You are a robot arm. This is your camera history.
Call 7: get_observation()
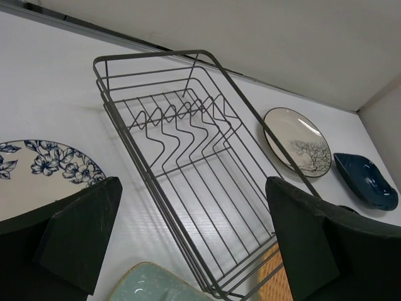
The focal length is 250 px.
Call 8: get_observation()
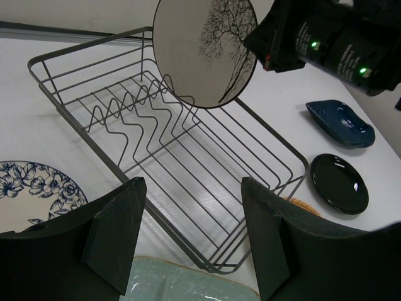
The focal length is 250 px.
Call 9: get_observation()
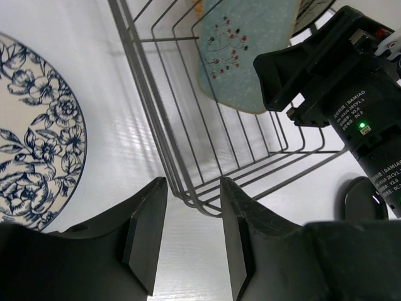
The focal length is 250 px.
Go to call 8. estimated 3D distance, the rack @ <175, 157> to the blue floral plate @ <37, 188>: 221 millimeters
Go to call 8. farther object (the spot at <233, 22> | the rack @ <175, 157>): the rack @ <175, 157>
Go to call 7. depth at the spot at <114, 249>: 349 millimeters
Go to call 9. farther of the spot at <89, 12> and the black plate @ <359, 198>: the black plate @ <359, 198>
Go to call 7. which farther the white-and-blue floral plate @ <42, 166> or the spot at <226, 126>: the spot at <226, 126>
